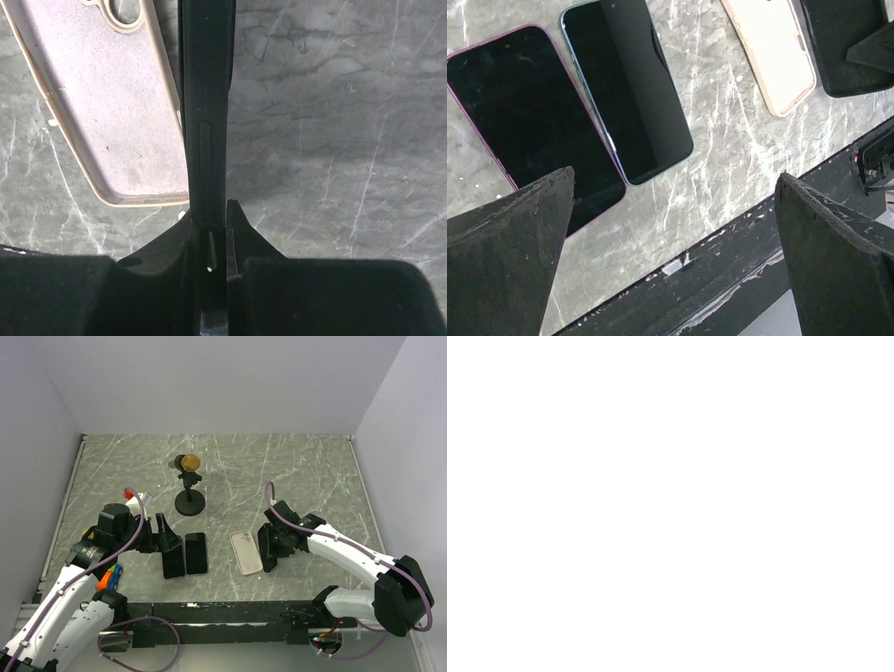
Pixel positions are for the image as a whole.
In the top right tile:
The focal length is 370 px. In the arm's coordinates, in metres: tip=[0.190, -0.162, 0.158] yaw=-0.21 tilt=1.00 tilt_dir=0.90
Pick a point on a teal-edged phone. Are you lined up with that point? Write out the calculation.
Teal-edged phone: at (627, 87)
Spot straight below the gripper: (569, 152)
Offset right in the picture: about 0.044 m
Offset up in the picture: about 0.050 m
Picture right, in the arm's axes = (cos(yaw), sin(yaw)) = (cos(-0.21), sin(-0.21)) = (0.978, -0.208)
Picture up, in the arm's axes = (-sin(yaw), cos(yaw)) = (0.208, 0.978)
Move = offset right * picture right + offset up * picture up = 0.044 * (0.978, -0.208) + 0.050 * (0.208, 0.978) = (0.053, 0.040) m
Goal = tip + move = (0.190, -0.162) + (0.053, 0.040) = (0.243, -0.122) m
Length of the move = sqrt(0.053^2 + 0.040^2) = 0.066 m
Lined up (within 0.02 m)? 0.066 >= 0.02, so no
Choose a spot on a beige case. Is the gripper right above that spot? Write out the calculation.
Beige case: at (767, 35)
Spot straight below the gripper: (569, 152)
Offset right in the picture: about 0.201 m
Offset up in the picture: about 0.113 m
Picture right, in the arm's axes = (cos(yaw), sin(yaw)) = (cos(-0.21), sin(-0.21)) = (0.978, -0.208)
Picture up, in the arm's axes = (-sin(yaw), cos(yaw)) = (0.208, 0.978)
Move = offset right * picture right + offset up * picture up = 0.201 * (0.978, -0.208) + 0.113 * (0.208, 0.978) = (0.220, 0.069) m
Goal = tip + move = (0.190, -0.162) + (0.220, 0.069) = (0.410, -0.093) m
Length of the move = sqrt(0.220^2 + 0.069^2) = 0.231 m
Lined up (within 0.02 m)? 0.231 >= 0.02, so no
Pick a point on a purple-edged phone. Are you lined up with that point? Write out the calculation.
Purple-edged phone: at (529, 120)
Spot straight below the gripper: (569, 152)
Offset right in the picture: about -0.028 m
Offset up in the picture: about 0.023 m
Picture right, in the arm's axes = (cos(yaw), sin(yaw)) = (cos(-0.21), sin(-0.21)) = (0.978, -0.208)
Picture up, in the arm's axes = (-sin(yaw), cos(yaw)) = (0.208, 0.978)
Move = offset right * picture right + offset up * picture up = -0.028 * (0.978, -0.208) + 0.023 * (0.208, 0.978) = (-0.023, 0.028) m
Goal = tip + move = (0.190, -0.162) + (-0.023, 0.028) = (0.167, -0.134) m
Length of the move = sqrt((-0.023)^2 + 0.028^2) = 0.036 m
Lined up (within 0.02 m)? 0.036 >= 0.02, so no
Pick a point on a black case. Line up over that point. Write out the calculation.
Black case: at (843, 15)
Spot straight below the gripper: (569, 152)
Offset right in the picture: about 0.260 m
Offset up in the picture: about 0.134 m
Picture right, in the arm's axes = (cos(yaw), sin(yaw)) = (cos(-0.21), sin(-0.21)) = (0.978, -0.208)
Picture up, in the arm's axes = (-sin(yaw), cos(yaw)) = (0.208, 0.978)
Move = offset right * picture right + offset up * picture up = 0.260 * (0.978, -0.208) + 0.134 * (0.208, 0.978) = (0.282, 0.077) m
Goal = tip + move = (0.190, -0.162) + (0.282, 0.077) = (0.472, -0.085) m
Length of the move = sqrt(0.282^2 + 0.077^2) = 0.292 m
Lined up before moving (within 0.02 m)? 0.292 >= 0.02, so no
